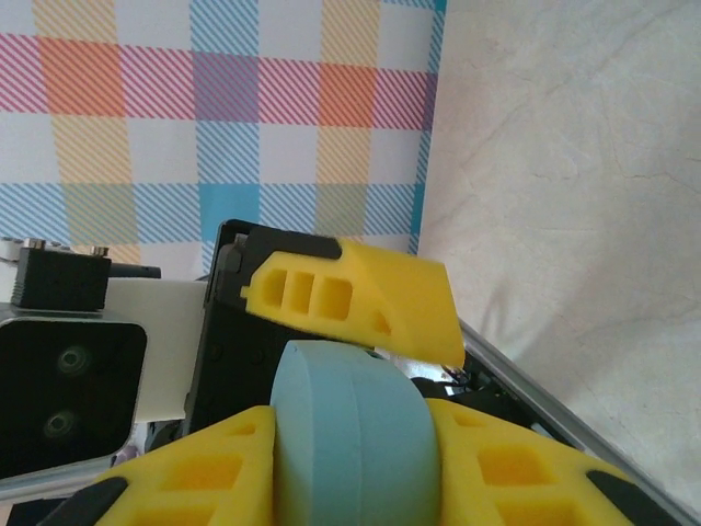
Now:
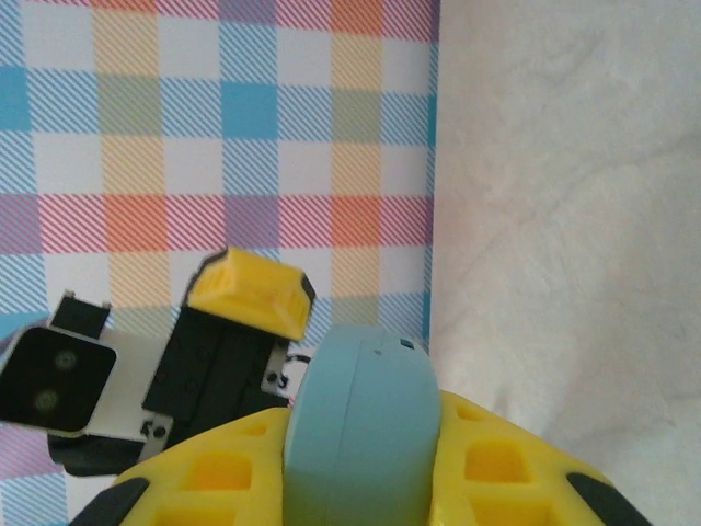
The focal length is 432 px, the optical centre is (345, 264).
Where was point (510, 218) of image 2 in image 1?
[536, 87]
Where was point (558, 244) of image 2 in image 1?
[596, 114]
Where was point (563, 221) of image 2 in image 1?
[608, 84]
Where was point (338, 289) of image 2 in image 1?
[324, 175]
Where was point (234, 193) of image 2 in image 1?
[205, 49]
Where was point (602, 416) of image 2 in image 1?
[623, 306]
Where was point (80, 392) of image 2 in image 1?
moved
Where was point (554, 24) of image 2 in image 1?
out of view
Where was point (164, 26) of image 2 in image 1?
out of view
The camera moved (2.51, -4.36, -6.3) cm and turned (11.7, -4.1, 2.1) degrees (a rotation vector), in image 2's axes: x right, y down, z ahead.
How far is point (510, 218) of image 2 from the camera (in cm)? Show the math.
Match in image 1: (536, 87)
Lens distortion: small
Corrected for the turn = (536, 87) rotated by (-11.7, 4.1, -2.1) degrees = (556, 172)
Shift in x = 556 - 510 = 46 px
Pixels from centre = 556 - 345 = 211 px
Depth = (focal length * move right - pixels from centre * move ahead) / shift = (432 * 2.51 - 211 * (-6.3)) / 46 = (1084.32 - (-1329.3)) / 46 = 2413.62 / 46 = 52.5 cm
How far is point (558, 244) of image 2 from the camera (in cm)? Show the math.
Match in image 1: (596, 114)
Lens distortion: small
Corrected for the turn = (596, 114) rotated by (-11.7, 4.1, -2.1) degrees = (621, 194)
Shift in x = 621 - 558 = 63 px
Pixels from centre = 621 - 345 = 276 px
Depth = (focal length * move right - pixels from centre * move ahead) / shift = (432 * 2.51 - 276 * (-6.3)) / 63 = (1084.32 - (-1738.8)) / 63 = 2823.12 / 63 = 44.8 cm
